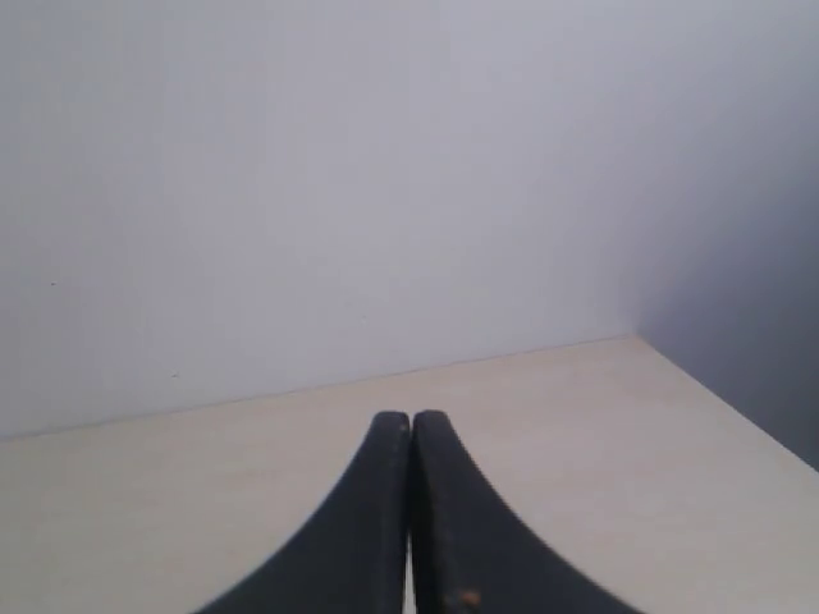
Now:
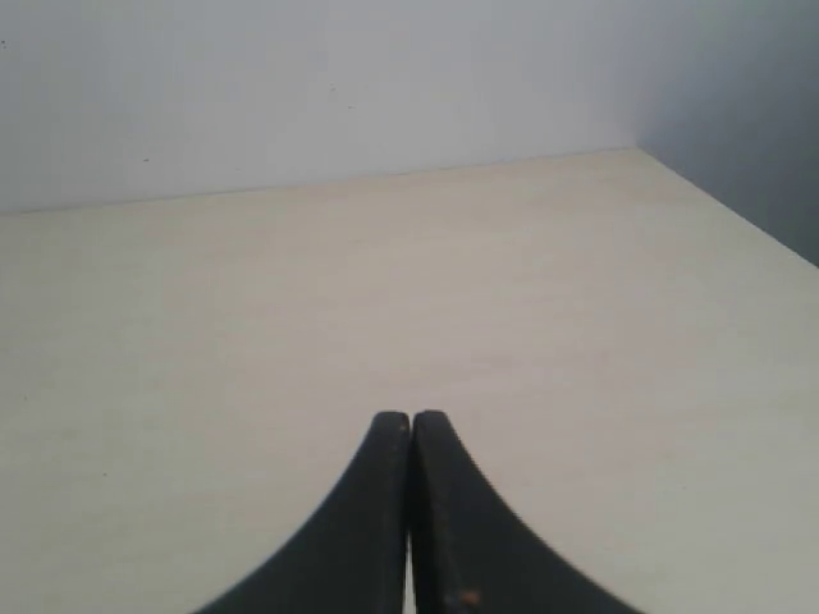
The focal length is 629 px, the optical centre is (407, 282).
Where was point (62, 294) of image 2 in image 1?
[99, 528]
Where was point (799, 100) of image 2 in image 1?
[786, 284]
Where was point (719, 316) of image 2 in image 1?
[734, 535]
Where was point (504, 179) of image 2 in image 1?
[515, 374]
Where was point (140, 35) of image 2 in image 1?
[180, 274]
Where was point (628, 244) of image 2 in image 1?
[639, 449]
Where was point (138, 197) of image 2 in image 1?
[171, 409]
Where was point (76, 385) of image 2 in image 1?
out of view
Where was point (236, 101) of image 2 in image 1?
[264, 321]
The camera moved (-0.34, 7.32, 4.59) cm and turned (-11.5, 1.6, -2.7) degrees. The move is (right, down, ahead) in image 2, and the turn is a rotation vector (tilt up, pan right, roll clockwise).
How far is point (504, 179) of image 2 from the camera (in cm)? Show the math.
In image 1: (515, 374)
Lens distortion: small
Without the rotation = (515, 374) rotated by (11.5, -1.6, 2.7) degrees = (495, 251)
Parallax in y = 251 − 179 = 72 px
Pixels from centre = 251 − 282 = -31 px
Depth = (focal length × move down − pixels from centre × move ahead) ÷ parallax = (629 × 7.32 − (-31) × 4.59) ÷ 72 = (4604.28 − (-142.29)) ÷ 72 = 4746.57 ÷ 72 = 65.9 cm
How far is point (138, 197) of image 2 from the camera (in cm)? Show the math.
In image 1: (171, 409)
Lens distortion: small
Without the rotation = (171, 409) rotated by (11.5, -1.6, 2.7) degrees = (152, 270)
Parallax in y = 270 − 197 = 73 px
Pixels from centre = 270 − 282 = -12 px
Depth = (focal length × move down − pixels from centre × move ahead) ÷ parallax = (629 × 7.32 − (-12) × 4.59) ÷ 73 = (4604.28 − (-55.08)) ÷ 73 = 4659.36 ÷ 73 = 63.8 cm
